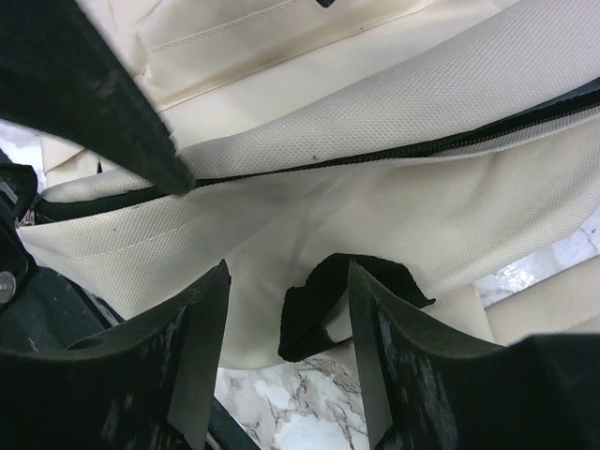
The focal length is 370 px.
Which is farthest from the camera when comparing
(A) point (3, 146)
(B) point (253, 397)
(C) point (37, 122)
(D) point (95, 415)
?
(A) point (3, 146)

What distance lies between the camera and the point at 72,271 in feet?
0.467

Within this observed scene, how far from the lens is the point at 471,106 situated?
0.101 metres

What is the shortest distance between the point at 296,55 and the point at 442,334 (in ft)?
0.625

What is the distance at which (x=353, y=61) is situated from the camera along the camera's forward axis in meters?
0.212

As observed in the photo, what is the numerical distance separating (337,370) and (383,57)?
0.639ft

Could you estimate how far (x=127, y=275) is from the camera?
0.462 feet

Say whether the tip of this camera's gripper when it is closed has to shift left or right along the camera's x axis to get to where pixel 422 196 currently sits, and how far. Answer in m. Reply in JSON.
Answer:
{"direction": "right", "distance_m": 0.056}

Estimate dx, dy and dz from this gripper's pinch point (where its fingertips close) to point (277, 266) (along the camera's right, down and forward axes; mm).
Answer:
(-6, -1, 20)

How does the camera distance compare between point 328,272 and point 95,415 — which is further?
point 328,272

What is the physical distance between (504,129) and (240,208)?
0.310ft

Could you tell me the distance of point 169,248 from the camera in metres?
0.137

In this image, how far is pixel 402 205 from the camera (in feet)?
0.506

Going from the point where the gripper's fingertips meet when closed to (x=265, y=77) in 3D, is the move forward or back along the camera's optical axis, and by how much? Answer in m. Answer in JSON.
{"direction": "forward", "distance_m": 0.071}

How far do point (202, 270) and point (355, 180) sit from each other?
74mm

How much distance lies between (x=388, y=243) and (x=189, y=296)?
86mm

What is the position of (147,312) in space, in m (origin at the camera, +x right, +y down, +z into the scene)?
(-0.042, 0.023, 0.098)

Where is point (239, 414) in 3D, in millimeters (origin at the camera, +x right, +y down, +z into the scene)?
(-45, 133, 259)

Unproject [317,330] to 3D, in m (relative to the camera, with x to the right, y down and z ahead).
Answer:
(0.007, 0.046, 0.164)

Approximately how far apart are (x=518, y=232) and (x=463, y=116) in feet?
0.225

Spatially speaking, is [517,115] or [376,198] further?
[376,198]

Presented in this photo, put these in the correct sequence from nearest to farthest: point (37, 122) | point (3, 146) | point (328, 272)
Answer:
1. point (37, 122)
2. point (328, 272)
3. point (3, 146)

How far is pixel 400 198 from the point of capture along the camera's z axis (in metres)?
0.153

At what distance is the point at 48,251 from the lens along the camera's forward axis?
13.6 centimetres

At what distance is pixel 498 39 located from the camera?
10.1 centimetres

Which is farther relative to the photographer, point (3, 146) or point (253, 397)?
point (3, 146)

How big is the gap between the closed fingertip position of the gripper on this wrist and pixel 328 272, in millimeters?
23
